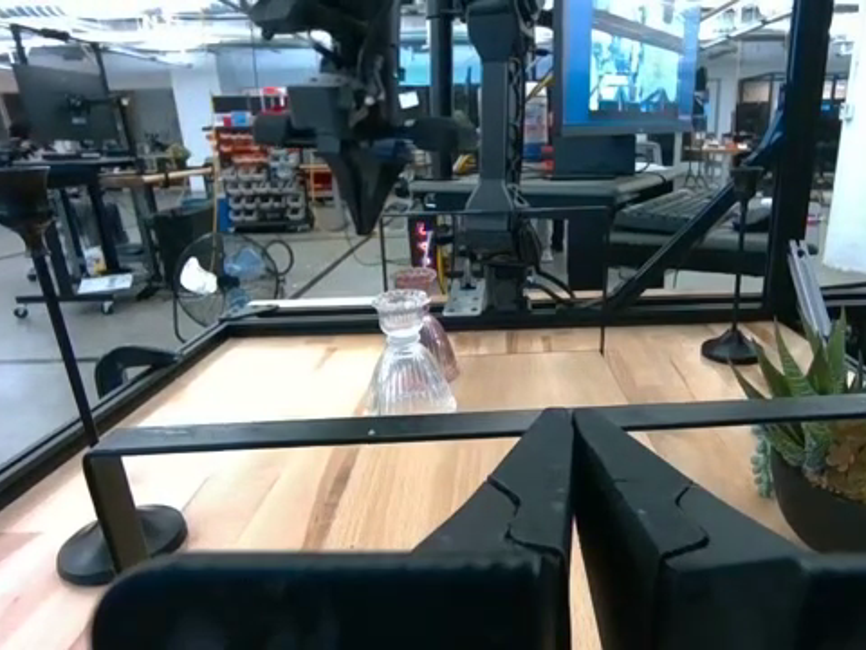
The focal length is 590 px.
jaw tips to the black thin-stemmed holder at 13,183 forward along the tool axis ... 7.8 inches
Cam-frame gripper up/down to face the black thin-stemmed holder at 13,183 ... up
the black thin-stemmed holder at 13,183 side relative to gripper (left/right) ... left
